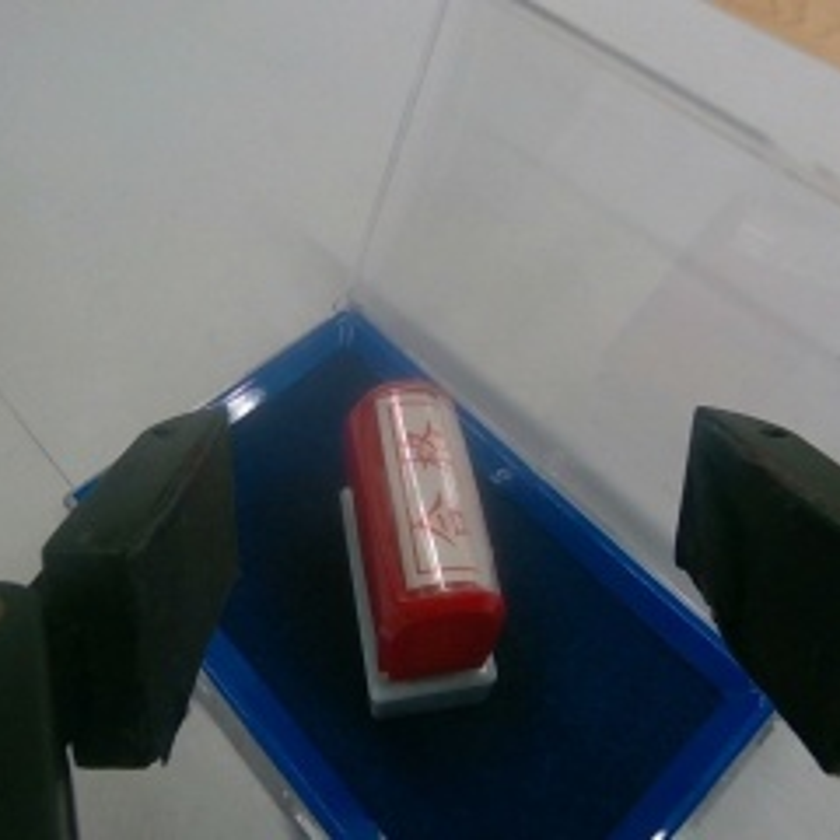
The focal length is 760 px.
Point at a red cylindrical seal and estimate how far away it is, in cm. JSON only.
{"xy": [435, 600], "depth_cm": 12.0}
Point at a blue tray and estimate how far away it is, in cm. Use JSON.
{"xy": [617, 722], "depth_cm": 14.6}
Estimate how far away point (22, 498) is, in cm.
18.8
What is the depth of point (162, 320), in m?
0.218
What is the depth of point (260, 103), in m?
0.269
